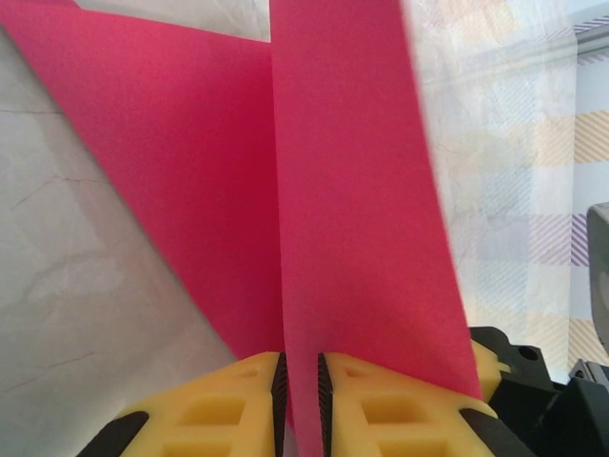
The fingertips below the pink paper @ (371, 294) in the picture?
Yes.
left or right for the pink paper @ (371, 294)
My answer: right.
